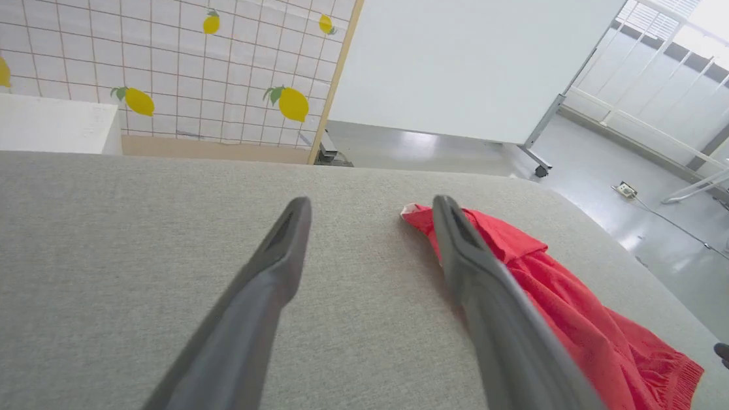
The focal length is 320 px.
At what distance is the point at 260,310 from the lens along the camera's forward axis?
71 mm

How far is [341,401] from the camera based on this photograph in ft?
0.597

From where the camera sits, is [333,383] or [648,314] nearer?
[333,383]

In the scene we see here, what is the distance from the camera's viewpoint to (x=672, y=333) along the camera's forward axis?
1.194 ft

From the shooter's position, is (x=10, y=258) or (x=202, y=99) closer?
(x=10, y=258)

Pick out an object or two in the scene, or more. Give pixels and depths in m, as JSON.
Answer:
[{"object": "garment", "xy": [569, 326], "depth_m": 0.263}]

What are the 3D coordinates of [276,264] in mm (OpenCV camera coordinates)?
(-22, 15, 80)

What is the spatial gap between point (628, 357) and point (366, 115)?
3.246 feet

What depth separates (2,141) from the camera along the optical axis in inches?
18.69

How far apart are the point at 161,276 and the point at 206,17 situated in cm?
60.3

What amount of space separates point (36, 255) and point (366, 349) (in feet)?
0.678

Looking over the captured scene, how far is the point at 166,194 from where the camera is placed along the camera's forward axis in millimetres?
251

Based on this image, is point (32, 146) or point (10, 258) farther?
point (32, 146)

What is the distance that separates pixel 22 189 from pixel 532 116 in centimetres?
170.4

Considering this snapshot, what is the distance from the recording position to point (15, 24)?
19.09 inches

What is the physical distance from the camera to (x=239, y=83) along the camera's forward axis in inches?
27.86

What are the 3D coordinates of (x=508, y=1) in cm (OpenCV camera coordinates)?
(48.3, -68.5, 101.8)

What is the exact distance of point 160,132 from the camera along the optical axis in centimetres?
71.6
